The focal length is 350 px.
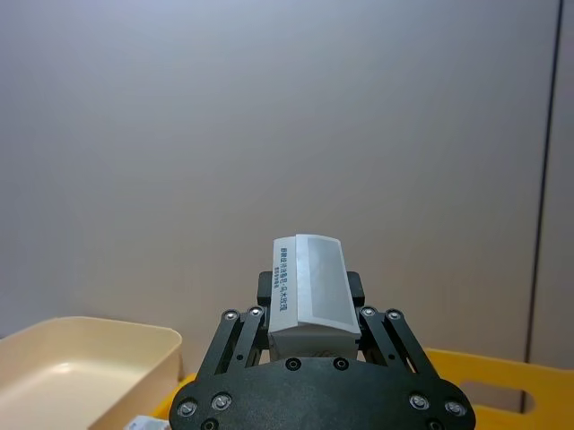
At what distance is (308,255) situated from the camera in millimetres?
163

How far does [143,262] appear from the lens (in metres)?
0.543

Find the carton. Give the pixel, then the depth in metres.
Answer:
(309, 291), 0.147 metres

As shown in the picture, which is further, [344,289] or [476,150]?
[476,150]

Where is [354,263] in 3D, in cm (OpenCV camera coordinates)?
(8.5, 6.3, 45.2)

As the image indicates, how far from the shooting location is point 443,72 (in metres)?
0.402

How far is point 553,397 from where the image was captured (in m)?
0.378

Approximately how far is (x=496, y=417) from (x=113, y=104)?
0.657m

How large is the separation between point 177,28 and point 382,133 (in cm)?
32.1

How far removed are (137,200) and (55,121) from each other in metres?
0.199

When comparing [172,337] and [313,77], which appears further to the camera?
[172,337]

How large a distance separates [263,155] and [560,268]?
374mm

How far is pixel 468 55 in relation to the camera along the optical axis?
39.4cm

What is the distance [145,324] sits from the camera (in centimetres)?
55.3

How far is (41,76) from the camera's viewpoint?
565mm

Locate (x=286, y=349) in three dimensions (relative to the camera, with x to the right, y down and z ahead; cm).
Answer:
(-0.1, 5.4, 14.0)

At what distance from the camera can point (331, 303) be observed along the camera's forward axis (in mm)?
144

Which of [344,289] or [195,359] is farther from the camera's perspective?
[195,359]
